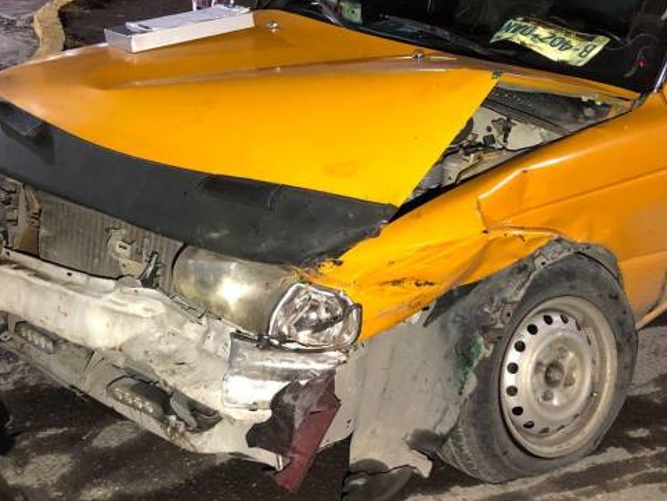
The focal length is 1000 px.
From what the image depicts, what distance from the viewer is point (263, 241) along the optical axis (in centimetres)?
244

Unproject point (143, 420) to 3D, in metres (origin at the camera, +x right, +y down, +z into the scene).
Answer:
(-0.50, 0.44, 2.65)

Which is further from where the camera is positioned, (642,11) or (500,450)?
(642,11)

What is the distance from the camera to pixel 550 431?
302 cm

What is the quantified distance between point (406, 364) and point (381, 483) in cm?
32

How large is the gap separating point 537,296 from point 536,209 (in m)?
0.25

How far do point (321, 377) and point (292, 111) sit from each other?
2.69 ft

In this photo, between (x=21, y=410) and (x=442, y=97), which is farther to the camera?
(x=21, y=410)

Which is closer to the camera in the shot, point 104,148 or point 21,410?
point 104,148

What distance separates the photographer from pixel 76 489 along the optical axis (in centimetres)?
293

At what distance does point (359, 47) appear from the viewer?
3.55m

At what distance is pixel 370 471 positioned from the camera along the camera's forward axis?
2.71 m

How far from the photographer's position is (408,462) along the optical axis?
276cm

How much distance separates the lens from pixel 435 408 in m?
2.73

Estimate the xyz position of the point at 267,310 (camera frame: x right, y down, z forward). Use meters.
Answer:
(-0.16, 0.14, 2.44)

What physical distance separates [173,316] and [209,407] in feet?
0.80

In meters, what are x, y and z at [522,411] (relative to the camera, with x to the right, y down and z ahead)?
(0.54, 0.46, 2.92)

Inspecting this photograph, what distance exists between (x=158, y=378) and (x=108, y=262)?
1.46ft

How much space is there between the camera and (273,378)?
96.0 inches

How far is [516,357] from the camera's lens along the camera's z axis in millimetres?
2868

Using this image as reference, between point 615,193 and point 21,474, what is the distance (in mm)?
1947
